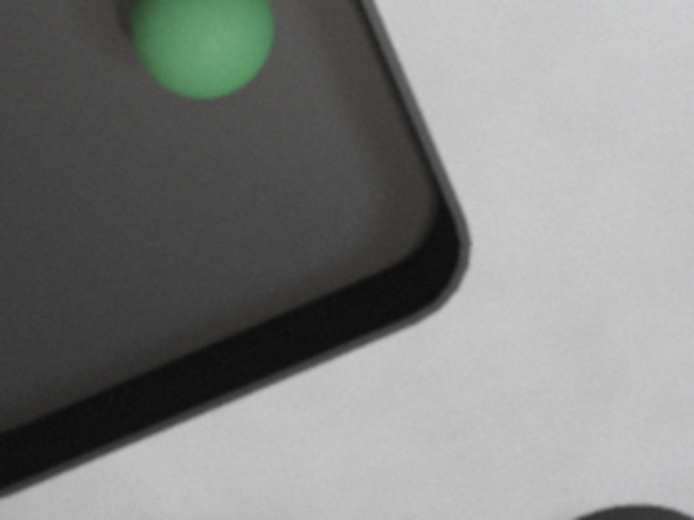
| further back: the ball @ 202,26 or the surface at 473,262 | the surface at 473,262 |
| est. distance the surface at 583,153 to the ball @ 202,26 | 148 mm |
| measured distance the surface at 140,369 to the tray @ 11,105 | 106 mm |
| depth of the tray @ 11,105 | 407 mm |
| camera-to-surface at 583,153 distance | 443 mm |
